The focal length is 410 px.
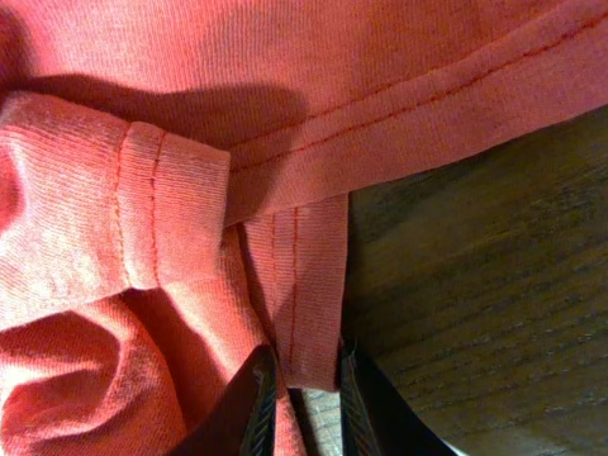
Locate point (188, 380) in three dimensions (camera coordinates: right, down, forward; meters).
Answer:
(-0.028, 0.037, 0.099)

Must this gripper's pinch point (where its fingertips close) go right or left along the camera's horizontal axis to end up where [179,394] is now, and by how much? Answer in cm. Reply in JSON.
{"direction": "left", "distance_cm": 3.1}

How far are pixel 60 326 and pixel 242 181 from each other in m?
0.053

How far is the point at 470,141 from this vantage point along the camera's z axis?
0.074m

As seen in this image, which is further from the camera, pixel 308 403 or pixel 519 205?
pixel 308 403

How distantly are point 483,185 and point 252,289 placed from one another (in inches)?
2.07

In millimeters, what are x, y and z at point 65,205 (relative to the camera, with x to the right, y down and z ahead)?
(-40, -4, 68)

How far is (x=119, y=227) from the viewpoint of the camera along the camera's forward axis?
71 mm

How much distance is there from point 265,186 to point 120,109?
0.109ft

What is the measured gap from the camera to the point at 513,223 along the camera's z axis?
7.6 centimetres

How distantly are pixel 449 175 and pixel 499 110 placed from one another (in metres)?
0.015

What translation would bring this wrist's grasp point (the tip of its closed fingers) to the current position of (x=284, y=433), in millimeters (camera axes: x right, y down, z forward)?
(-5, 15, 3)

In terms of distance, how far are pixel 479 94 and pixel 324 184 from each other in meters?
0.033

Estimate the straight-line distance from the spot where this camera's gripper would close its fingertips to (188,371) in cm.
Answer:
2.8

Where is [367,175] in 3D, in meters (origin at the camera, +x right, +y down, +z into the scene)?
(0.013, -0.010, 0.082)

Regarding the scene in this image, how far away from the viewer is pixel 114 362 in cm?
9.3

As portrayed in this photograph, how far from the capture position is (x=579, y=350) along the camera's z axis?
0.075 metres

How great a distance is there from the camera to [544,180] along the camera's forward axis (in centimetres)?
7.3

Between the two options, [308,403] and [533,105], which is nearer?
[533,105]

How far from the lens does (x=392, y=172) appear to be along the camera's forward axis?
0.264 ft

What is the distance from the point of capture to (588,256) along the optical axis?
0.072 meters

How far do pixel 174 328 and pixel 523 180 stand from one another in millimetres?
81

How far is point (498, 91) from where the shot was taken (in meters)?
0.071
